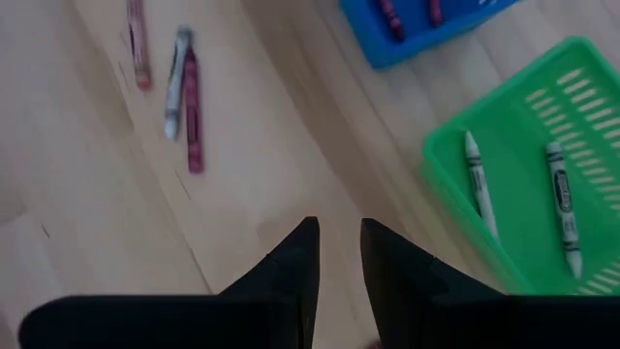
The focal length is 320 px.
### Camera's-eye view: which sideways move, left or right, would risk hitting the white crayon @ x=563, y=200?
right

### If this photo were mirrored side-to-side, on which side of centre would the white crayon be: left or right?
left

